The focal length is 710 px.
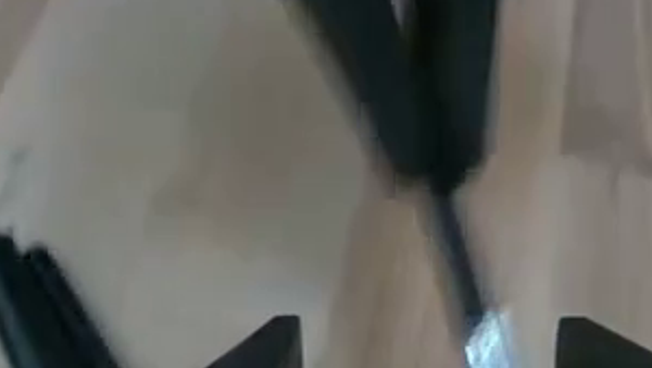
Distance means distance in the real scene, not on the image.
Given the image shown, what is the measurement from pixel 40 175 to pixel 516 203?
0.347ft

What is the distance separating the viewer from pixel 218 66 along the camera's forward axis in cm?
17.2

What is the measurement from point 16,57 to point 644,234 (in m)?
0.15

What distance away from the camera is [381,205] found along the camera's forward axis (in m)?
0.16

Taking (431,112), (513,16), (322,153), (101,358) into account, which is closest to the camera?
(431,112)

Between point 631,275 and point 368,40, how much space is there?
8.6 centimetres

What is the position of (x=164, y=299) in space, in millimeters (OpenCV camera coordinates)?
(-33, 24, 145)

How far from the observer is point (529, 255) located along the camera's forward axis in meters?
0.15

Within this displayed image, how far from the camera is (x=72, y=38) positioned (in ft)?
0.57

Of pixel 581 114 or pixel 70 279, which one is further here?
pixel 581 114

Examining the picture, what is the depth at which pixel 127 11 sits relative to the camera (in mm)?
179

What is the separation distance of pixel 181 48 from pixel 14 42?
0.04 m

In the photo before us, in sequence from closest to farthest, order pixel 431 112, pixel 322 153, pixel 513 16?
pixel 431 112 → pixel 322 153 → pixel 513 16

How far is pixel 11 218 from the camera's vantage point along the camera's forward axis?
15.3 cm

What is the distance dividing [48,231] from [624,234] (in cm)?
12.6

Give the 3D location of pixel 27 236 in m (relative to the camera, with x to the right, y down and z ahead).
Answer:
(-0.063, 0.011, 0.151)

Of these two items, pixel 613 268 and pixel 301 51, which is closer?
pixel 613 268

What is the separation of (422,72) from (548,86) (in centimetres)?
7.6

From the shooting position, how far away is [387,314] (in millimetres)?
145

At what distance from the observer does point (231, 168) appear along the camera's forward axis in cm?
16.0

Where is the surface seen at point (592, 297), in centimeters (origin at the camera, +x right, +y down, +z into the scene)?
(5.7, 2.4, 14.7)

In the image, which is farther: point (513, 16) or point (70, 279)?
point (513, 16)

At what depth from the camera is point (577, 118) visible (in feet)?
0.55
